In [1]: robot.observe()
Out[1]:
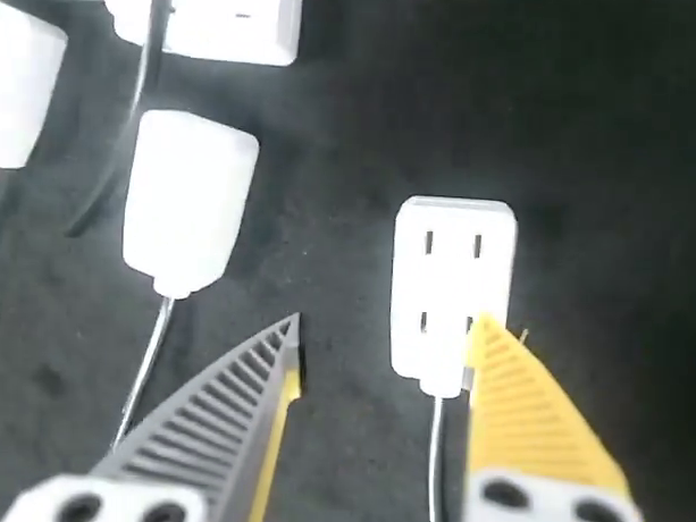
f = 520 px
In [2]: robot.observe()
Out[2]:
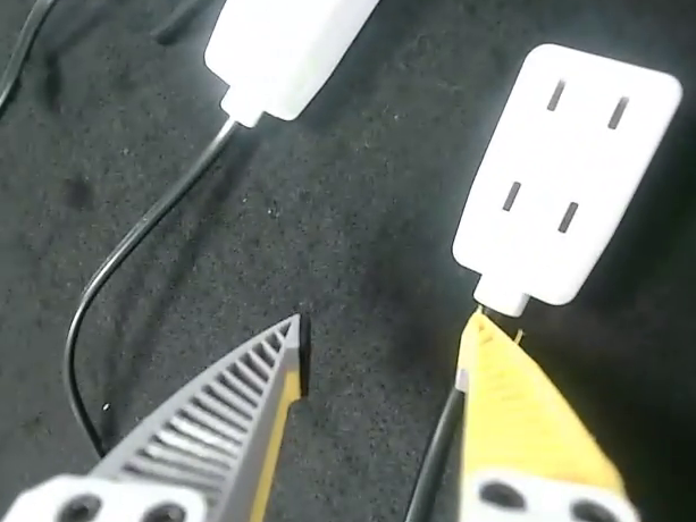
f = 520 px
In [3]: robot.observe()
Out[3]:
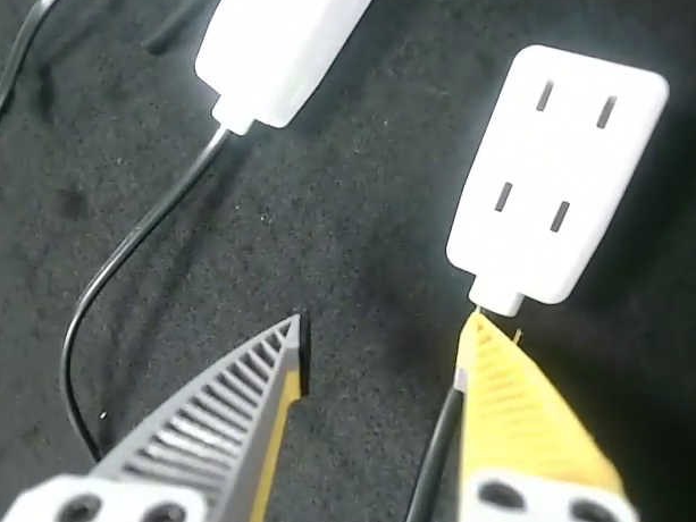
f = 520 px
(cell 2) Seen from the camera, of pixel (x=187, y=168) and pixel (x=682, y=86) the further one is pixel (x=187, y=168).
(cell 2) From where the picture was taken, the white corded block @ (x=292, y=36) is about 5.1 in away.
